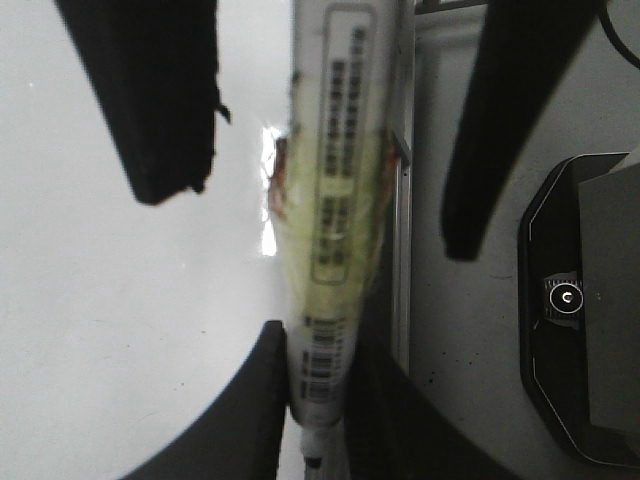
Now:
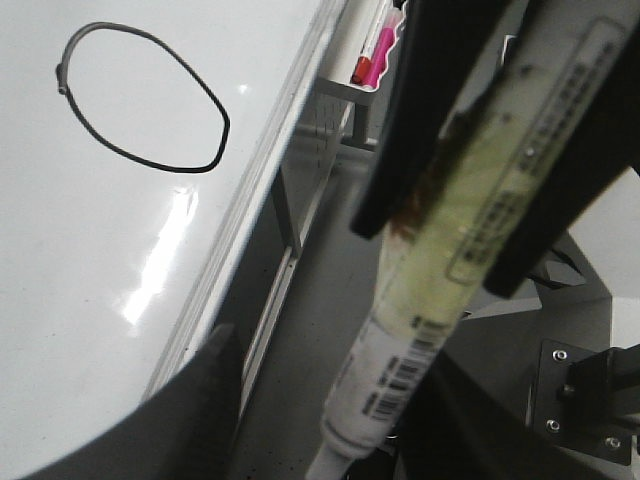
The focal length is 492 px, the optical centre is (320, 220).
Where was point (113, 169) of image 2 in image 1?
hidden
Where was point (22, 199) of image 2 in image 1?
[87, 251]
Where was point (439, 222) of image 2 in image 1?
moved
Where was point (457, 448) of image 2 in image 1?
on the gripper
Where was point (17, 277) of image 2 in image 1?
[118, 342]
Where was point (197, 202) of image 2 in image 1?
hidden
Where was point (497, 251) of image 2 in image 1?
on the gripper
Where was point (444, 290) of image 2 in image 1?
moved
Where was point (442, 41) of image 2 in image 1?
moved
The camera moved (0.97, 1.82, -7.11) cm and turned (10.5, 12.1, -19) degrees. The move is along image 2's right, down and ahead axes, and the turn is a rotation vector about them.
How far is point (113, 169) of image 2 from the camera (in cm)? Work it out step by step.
Match in image 1: hidden, so can't triangulate
Depth ~ 26.8 cm
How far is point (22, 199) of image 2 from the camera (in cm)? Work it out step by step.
Match in image 1: (87, 251)
Lens distortion: small
With the camera's turn undone = (87, 251) rotated by (-10.5, -12.1, 19) degrees = (-73, 243)
Shift in x = -73 - 22 = -95 px
Pixels from centre = -73 - 320 = -393 px
Depth = (focal length * move right - pixels from centre * move ahead) / shift = (492 * 0.97 - (-393) * (-7.11)) / (-95) = (477.24 - 2794.23) / (-95) = -2316.99 / (-95) = 24.4 cm
